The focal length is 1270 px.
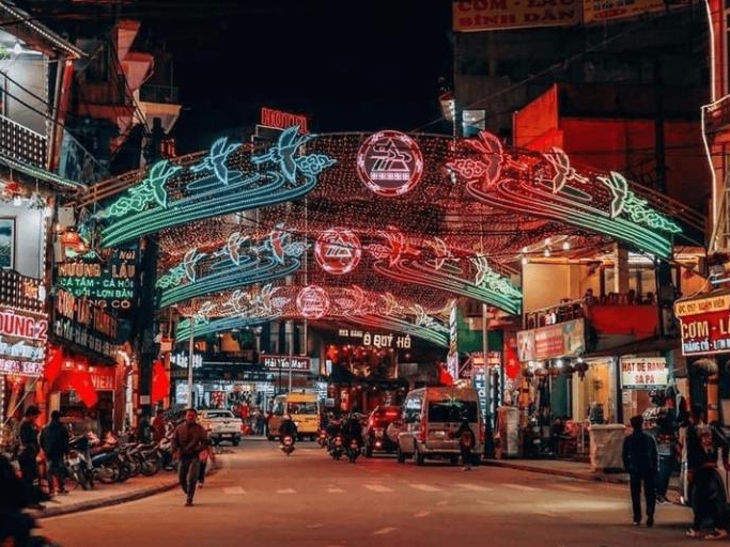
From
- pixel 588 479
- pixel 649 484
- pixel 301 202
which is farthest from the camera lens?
pixel 301 202

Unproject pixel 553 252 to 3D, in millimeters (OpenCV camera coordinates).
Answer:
(7285, -807, 49137)

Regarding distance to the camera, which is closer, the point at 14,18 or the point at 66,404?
the point at 14,18

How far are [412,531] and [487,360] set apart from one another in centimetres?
3344

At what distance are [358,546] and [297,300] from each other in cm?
4179

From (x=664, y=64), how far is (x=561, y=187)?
3024 cm

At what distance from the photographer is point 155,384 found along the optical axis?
160ft

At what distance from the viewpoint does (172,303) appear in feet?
166

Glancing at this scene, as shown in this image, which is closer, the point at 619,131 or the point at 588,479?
the point at 588,479

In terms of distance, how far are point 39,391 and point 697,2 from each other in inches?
1352

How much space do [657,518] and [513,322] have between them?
35489 millimetres

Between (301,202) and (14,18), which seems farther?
(301,202)

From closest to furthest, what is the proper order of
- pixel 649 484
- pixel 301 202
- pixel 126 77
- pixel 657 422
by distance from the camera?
1. pixel 649 484
2. pixel 657 422
3. pixel 301 202
4. pixel 126 77

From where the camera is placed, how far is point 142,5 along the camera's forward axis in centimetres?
4065

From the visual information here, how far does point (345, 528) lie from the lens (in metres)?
18.9

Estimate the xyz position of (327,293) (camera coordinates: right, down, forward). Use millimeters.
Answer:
(-1788, 945, 60733)

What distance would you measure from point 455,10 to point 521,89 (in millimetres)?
9029

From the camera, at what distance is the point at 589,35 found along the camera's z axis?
69289mm

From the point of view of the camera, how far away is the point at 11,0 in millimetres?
29450

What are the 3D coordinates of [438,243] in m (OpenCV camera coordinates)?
(2.65, -1.09, 45.61)

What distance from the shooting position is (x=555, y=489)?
28814 mm

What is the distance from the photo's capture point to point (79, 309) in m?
35.6

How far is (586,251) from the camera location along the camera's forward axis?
4788 centimetres
